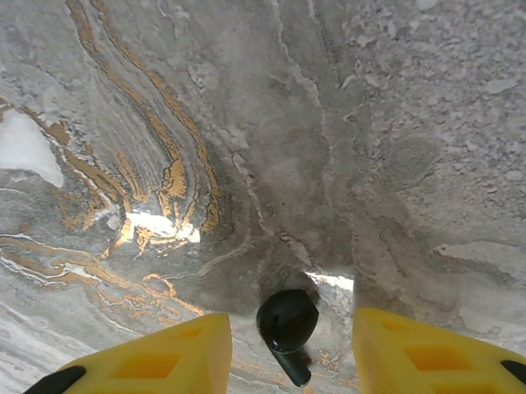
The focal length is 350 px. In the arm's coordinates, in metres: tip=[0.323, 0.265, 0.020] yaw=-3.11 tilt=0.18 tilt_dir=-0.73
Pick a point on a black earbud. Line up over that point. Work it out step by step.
Black earbud: at (287, 319)
Going straight down, the gripper lands at: (291, 326)
Gap right in the image ≈ -0.001 m
Gap up in the image ≈ 0.004 m
Image right, in the arm's axes = (cos(yaw), sin(yaw)) = (cos(-3.11), sin(-3.11)) = (-1.000, -0.032)
Image up, in the arm's axes = (-sin(yaw), cos(yaw)) = (0.032, -1.000)
Move = gap right × image right + gap up × image up = -0.001 × (-1.000, -0.032) + 0.004 × (0.032, -1.000) = (0.001, -0.004) m
New position = tip + move = (0.323, 0.265) + (0.001, -0.004) = (0.324, 0.261) m
Length of the move = √(0.001² + (-0.004)²) = 0.004 m
Lined up before moving (within 0.02 m)? 0.004 < 0.02, so yes
